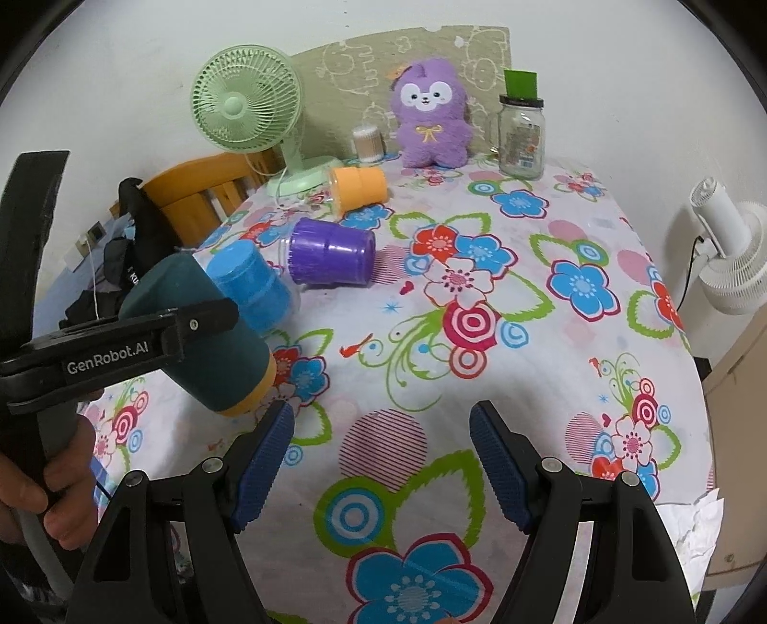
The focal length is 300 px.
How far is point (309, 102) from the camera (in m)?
0.498
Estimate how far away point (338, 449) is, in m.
0.191
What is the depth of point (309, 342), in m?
0.260
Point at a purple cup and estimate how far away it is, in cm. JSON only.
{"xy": [326, 252], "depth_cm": 25.7}
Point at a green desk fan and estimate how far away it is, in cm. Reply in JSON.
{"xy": [246, 91], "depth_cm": 31.8}
